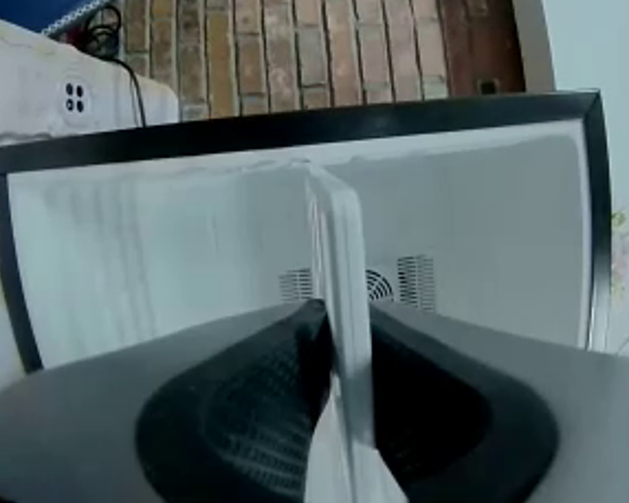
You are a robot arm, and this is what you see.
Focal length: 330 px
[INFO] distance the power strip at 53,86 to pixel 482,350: 423 mm
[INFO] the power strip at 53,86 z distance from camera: 277 mm
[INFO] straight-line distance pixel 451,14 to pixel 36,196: 735 mm
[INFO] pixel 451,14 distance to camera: 520 mm
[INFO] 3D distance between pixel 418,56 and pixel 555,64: 261 mm
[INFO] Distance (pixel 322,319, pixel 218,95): 603 mm
